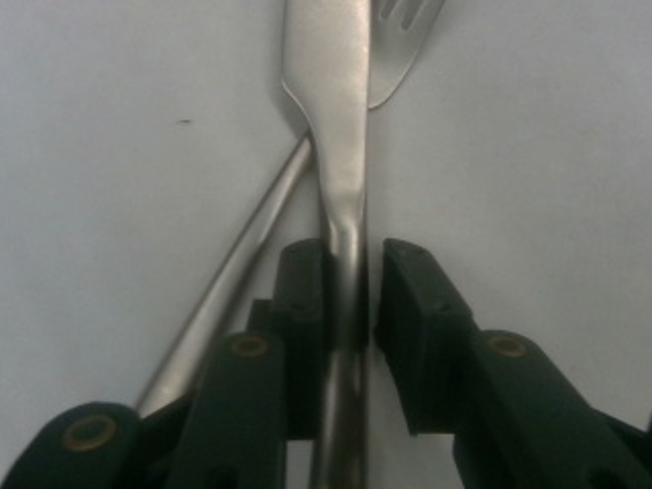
- Give me the depth of the spot at (369, 170). (in inches)
= 4.4
- For the log: distance between the knife at (335, 123) and the spot at (465, 455)? (in inches)
= 2.5
- Please tell me the depth of the knife at (335, 123) as seen from the camera. (in inches)
= 3.6
- Give the depth of the spot at (237, 170) relative to the camera. (in inches)
= 4.4
- How do the spot at (465, 455) and the spot at (353, 251) compare, which is closer to the camera?
= spot at (465, 455)
